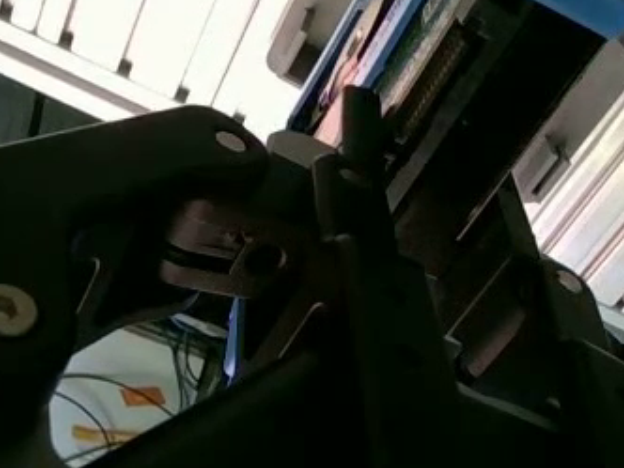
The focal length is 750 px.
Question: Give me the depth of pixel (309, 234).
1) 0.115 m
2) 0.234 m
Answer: 1

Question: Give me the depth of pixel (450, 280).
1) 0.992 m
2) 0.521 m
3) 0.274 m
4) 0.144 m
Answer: 4

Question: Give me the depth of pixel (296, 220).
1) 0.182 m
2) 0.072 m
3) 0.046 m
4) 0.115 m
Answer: 4

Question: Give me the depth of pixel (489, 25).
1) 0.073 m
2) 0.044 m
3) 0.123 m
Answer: 3

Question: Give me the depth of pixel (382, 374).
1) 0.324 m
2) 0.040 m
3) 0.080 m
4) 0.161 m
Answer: 3

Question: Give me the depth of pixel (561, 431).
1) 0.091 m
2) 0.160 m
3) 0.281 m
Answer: 1

